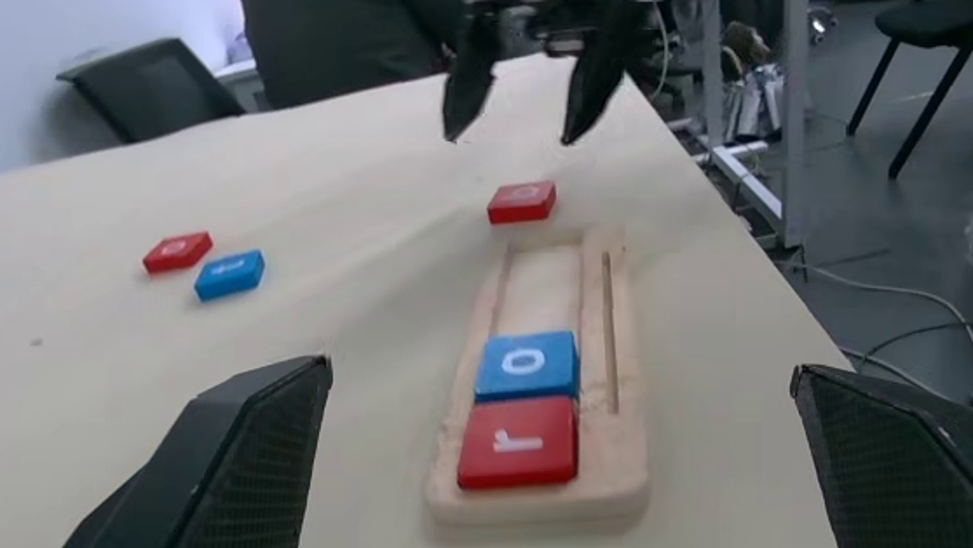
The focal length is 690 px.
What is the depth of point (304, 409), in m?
0.089
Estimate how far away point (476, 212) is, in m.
0.361
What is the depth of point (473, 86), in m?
0.335
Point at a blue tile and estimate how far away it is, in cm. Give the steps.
Pixel: (534, 363)
Edge pixels: (480, 369), (578, 363)
Span in pixels = sqrt((578 - 480)^2 + (369 - 363)^2) = 98 px
Real span ≈ 3.0 cm
Depth = focal length * real span / span in pixels = 690 * 3.0 / 98 = 21.1 cm
